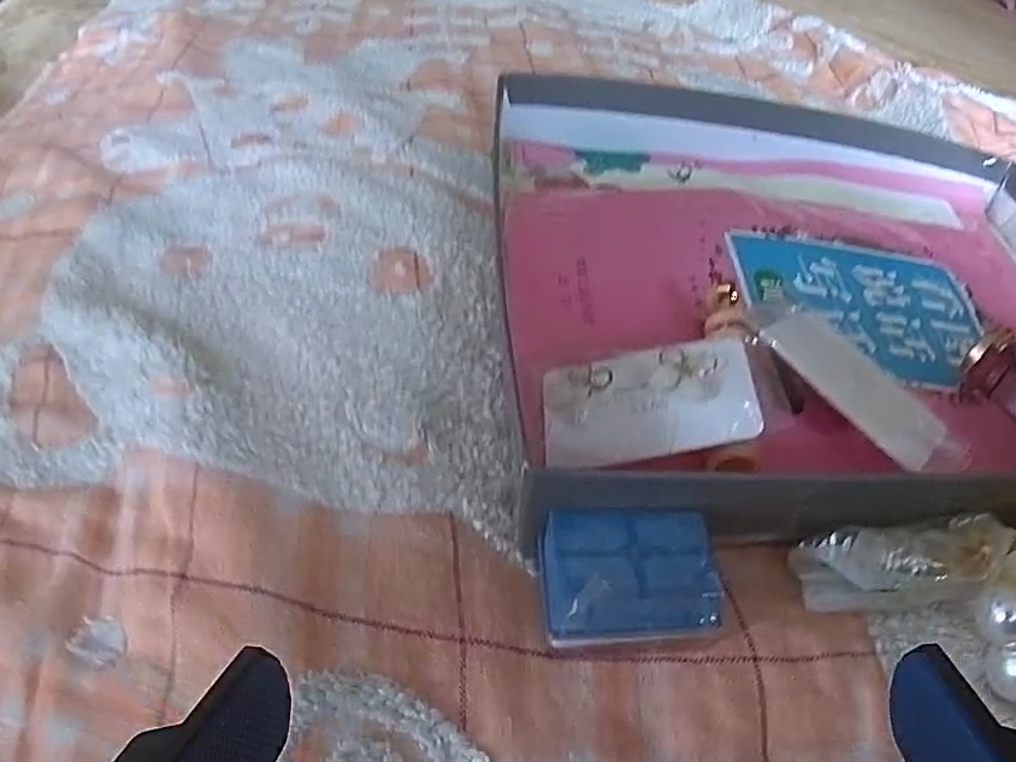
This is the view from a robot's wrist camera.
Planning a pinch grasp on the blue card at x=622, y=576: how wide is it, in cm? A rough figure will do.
4 centimeters
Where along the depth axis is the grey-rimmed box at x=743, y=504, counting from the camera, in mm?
194 millimeters
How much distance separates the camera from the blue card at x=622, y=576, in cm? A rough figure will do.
18 centimeters
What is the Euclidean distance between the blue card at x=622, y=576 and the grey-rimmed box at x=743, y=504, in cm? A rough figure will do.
4 centimeters
